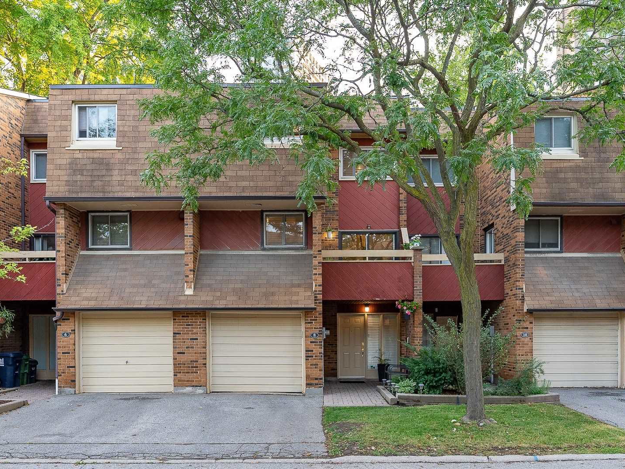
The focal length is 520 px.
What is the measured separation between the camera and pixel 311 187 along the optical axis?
9.71 meters

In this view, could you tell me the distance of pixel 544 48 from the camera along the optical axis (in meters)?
10.7

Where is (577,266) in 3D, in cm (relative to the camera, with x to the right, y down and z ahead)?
(728, 88, 1443)

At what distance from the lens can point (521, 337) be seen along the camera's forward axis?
1346 cm

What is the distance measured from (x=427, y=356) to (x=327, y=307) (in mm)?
4668

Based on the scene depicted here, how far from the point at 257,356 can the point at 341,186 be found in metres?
5.47

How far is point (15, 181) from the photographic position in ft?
49.6

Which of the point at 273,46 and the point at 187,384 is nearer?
the point at 273,46

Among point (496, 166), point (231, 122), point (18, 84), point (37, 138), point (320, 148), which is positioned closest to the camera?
point (496, 166)

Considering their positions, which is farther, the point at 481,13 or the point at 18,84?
the point at 18,84

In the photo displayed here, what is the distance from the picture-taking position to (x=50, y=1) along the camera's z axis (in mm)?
18997

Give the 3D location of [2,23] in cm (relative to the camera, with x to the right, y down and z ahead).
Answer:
(-1164, -792, 1923)

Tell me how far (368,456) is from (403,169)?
15.4ft

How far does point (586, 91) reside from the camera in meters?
9.25

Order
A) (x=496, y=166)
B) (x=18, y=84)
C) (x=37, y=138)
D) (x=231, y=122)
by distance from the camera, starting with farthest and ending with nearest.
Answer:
(x=18, y=84) > (x=37, y=138) > (x=231, y=122) > (x=496, y=166)

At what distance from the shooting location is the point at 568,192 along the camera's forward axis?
1364 centimetres

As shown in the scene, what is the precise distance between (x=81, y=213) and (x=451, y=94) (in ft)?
32.6

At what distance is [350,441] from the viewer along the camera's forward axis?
8.36 metres

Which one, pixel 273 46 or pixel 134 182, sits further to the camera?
pixel 134 182

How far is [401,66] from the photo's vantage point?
9627 millimetres

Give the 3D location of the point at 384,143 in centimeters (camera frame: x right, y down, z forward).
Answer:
(127, -162, 925)

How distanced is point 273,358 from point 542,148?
7.90 m

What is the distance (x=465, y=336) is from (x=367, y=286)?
468cm
